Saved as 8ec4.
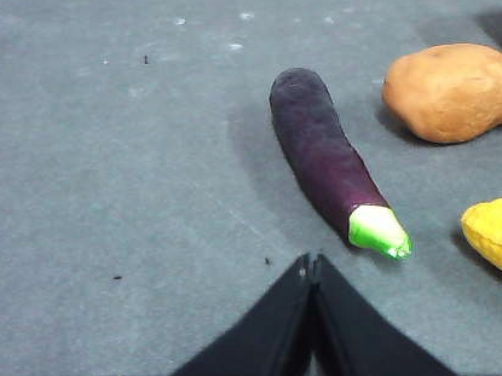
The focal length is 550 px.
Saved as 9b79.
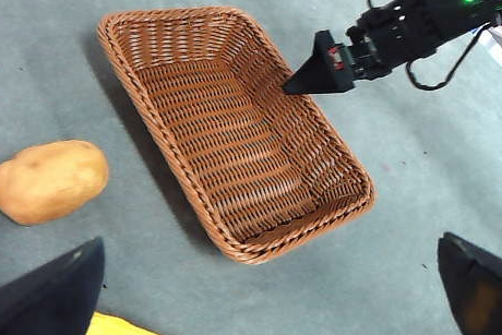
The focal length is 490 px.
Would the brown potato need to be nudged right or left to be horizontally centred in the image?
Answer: Right
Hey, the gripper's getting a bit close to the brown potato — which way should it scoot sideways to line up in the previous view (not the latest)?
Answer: Right
